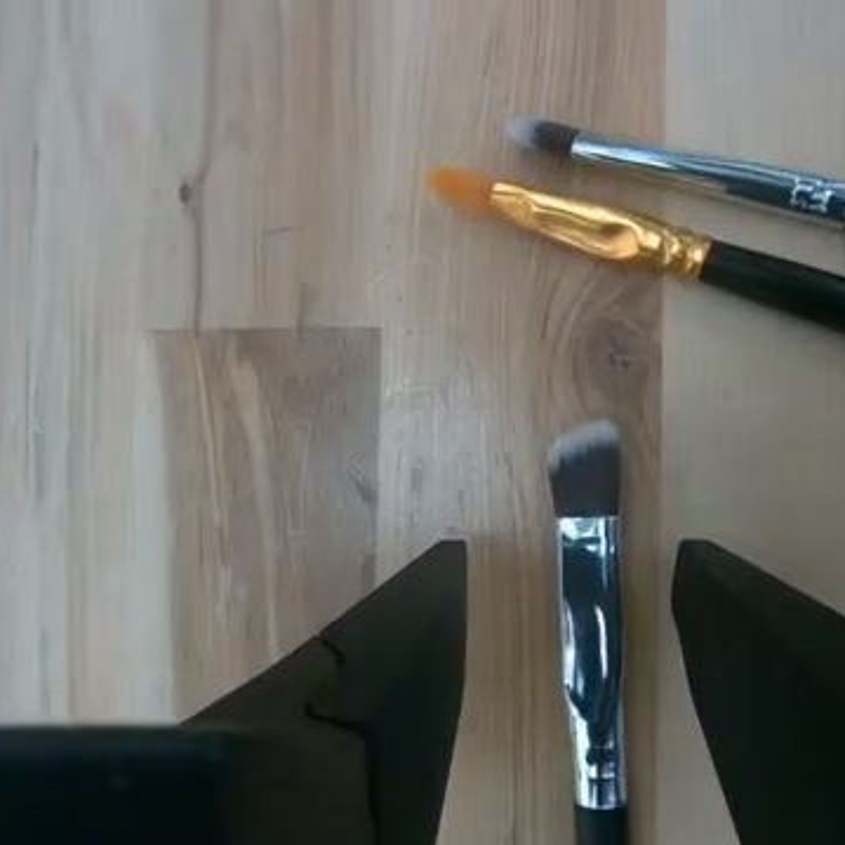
Query: For the thin dark paintbrush, what's the left/right correction for the gripper?
Result: left by 0.001 m
Query: What depth would a depth sensor at the camera report for the thin dark paintbrush?
Result: around 0.108 m
